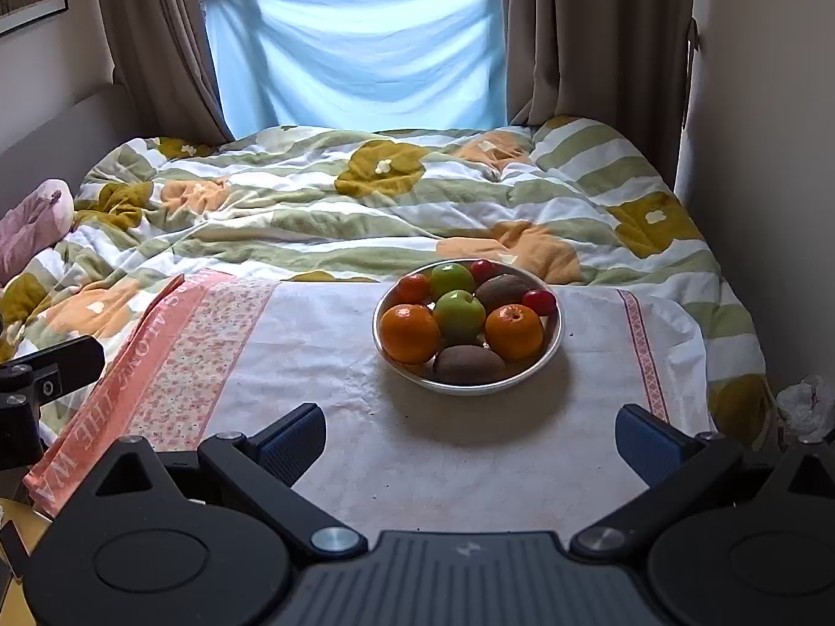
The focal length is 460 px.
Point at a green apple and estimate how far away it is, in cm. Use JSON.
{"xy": [459, 314], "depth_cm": 45.4}
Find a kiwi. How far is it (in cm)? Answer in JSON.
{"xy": [468, 365], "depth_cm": 41.8}
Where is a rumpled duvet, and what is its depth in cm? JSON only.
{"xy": [351, 219], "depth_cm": 102.0}
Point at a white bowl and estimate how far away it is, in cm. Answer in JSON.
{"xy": [555, 347], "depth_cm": 43.9}
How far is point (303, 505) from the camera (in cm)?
6.5
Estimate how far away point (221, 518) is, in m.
0.06
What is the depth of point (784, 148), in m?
0.82
